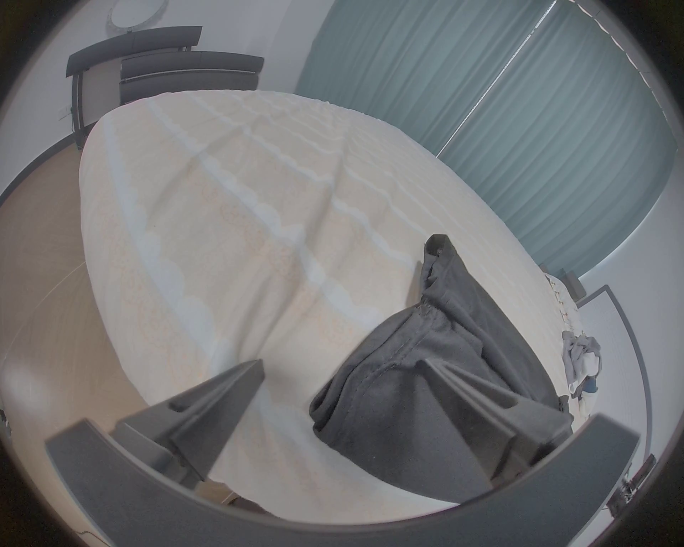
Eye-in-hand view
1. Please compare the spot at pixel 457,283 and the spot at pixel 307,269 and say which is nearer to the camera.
The spot at pixel 307,269.
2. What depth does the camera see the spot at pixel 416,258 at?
18.2 cm.
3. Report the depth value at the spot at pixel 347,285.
12.6 cm.
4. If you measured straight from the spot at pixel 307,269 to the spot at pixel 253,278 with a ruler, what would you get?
3.4 cm.
